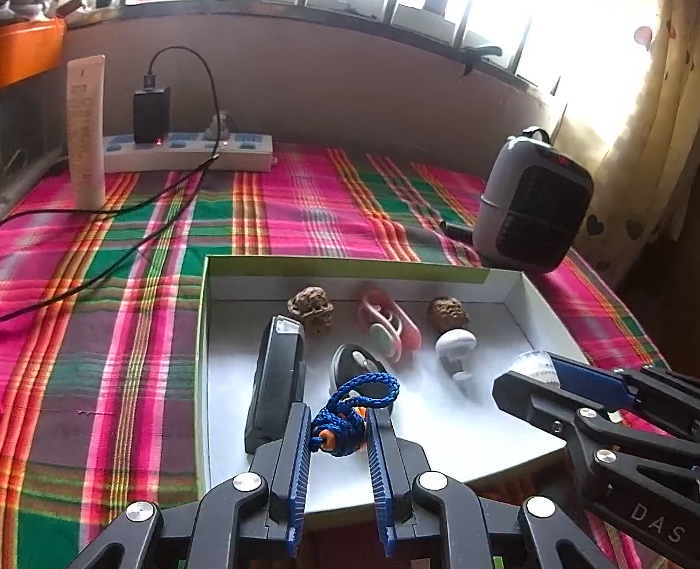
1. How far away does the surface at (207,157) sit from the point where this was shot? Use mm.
Approx. 355 mm
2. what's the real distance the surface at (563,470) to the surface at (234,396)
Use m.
Approx. 0.202 m
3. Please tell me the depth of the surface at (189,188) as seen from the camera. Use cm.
Approx. 32.5 cm
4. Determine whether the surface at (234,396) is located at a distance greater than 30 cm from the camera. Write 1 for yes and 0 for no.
0
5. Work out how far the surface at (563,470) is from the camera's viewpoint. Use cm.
Approx. 17.0 cm
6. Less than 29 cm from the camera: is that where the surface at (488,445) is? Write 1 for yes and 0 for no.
1
